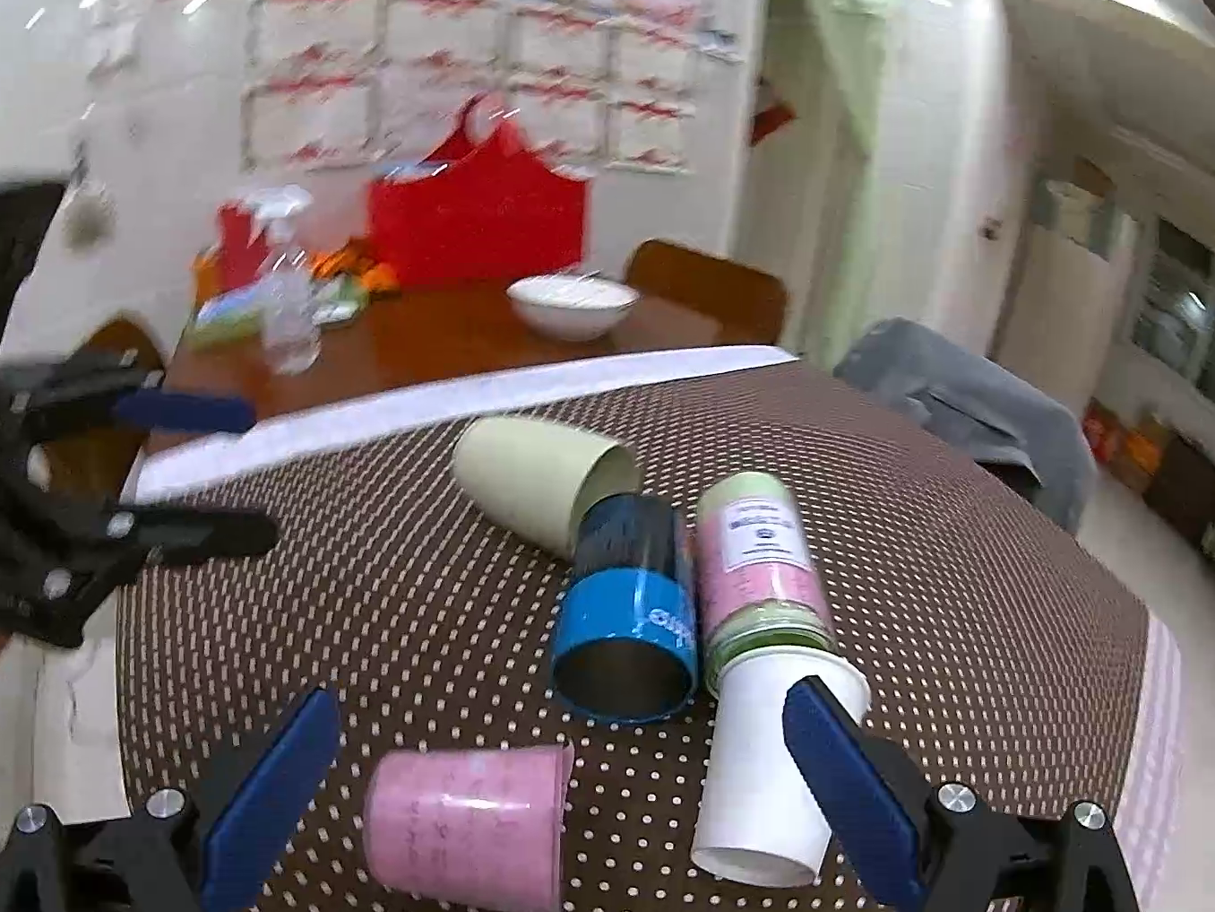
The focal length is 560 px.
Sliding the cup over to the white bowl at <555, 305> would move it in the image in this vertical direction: up.
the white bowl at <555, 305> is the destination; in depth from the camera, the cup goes farther
